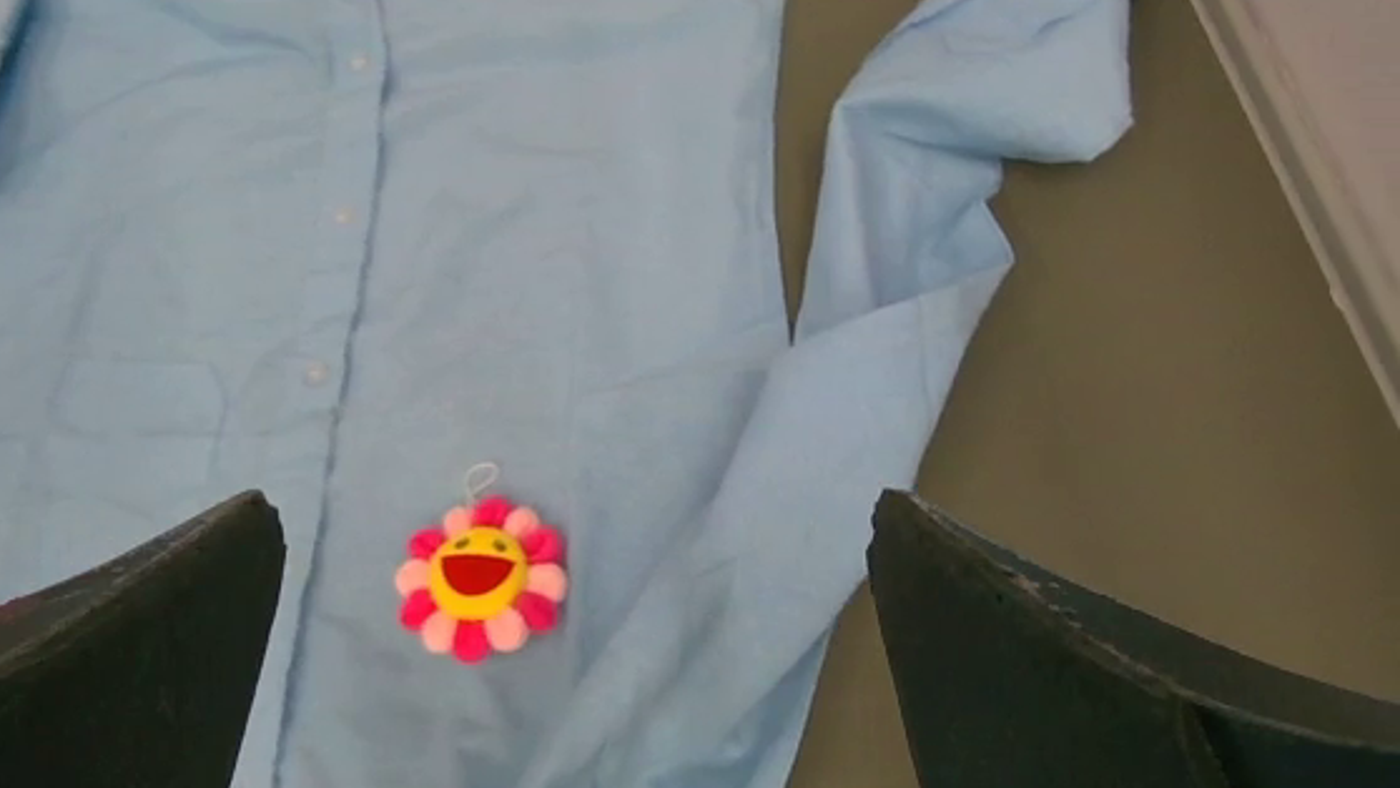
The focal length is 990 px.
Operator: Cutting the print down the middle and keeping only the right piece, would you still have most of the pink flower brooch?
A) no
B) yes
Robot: A) no
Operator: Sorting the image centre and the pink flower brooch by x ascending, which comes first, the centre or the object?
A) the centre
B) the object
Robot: B) the object
